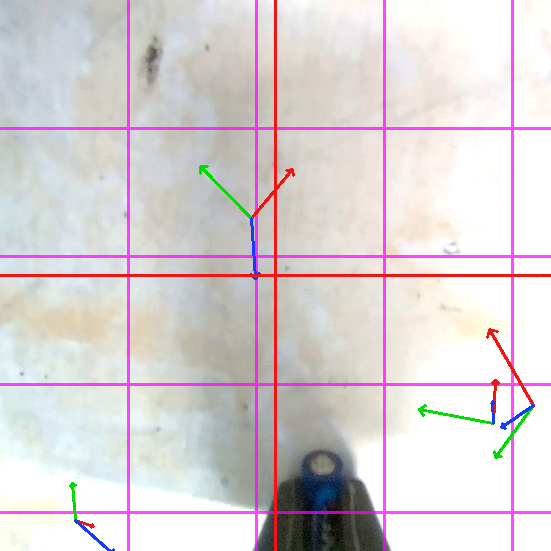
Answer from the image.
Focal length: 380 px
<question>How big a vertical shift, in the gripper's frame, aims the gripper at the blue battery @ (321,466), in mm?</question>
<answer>9 up</answer>
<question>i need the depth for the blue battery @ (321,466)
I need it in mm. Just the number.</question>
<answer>93</answer>
